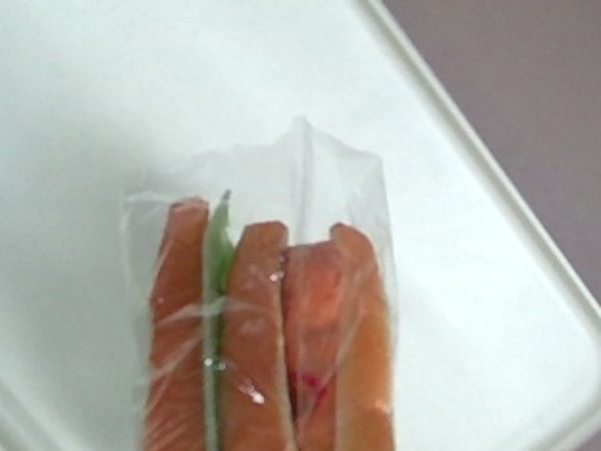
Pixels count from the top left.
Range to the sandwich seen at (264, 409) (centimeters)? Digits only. 12.3
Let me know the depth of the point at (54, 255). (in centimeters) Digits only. 35.3
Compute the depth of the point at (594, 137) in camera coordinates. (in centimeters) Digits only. 36.4
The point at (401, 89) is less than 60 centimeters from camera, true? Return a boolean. True
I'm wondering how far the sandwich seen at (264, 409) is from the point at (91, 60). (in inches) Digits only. 10.5
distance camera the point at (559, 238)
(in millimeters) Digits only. 366
